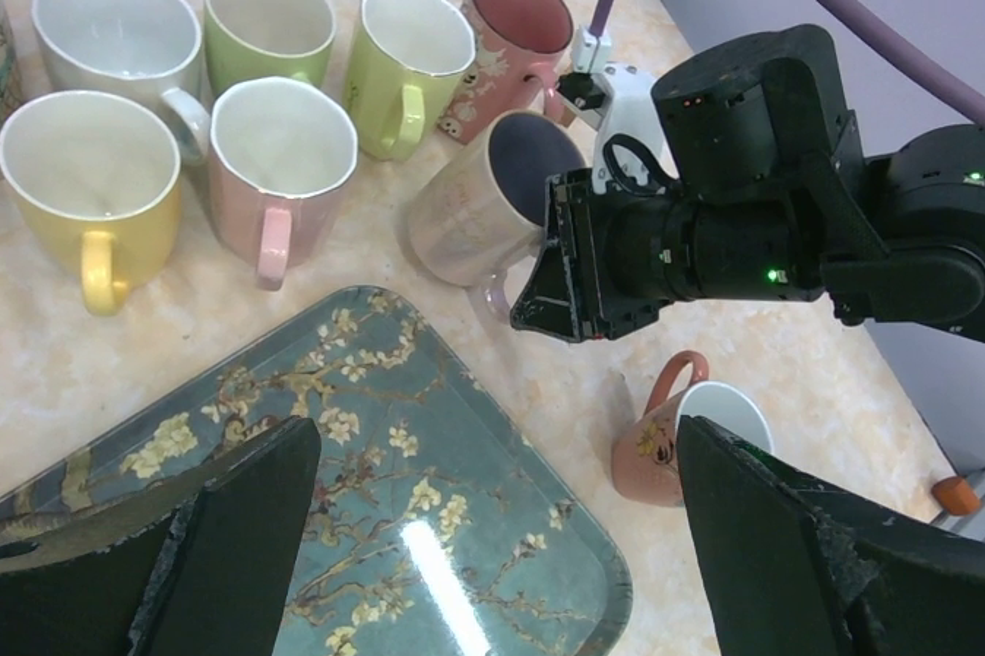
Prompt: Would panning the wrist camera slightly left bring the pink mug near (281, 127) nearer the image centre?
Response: Yes.

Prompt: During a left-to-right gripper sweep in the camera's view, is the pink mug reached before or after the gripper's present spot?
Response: Before.

